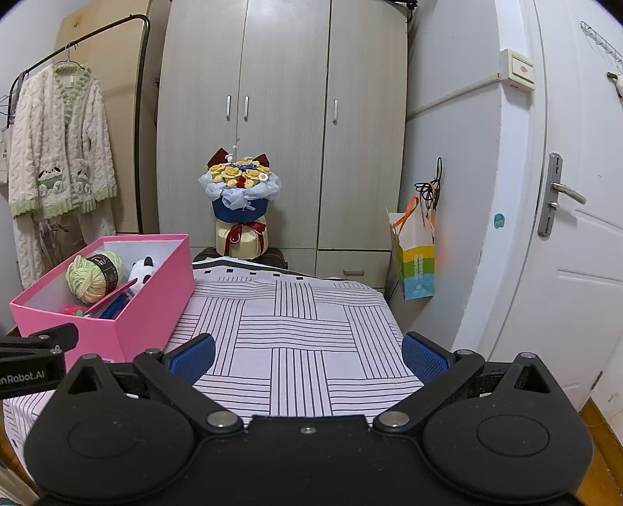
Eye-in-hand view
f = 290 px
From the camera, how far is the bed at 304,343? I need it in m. About 0.431 metres
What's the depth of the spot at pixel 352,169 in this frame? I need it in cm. About 114.1 centimetres
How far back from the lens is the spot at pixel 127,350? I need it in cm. About 26.4 centimetres
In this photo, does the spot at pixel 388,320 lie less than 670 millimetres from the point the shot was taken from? Yep
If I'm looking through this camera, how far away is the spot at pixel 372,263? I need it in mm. About 1318 millimetres
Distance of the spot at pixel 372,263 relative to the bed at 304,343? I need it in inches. About 37.4 inches
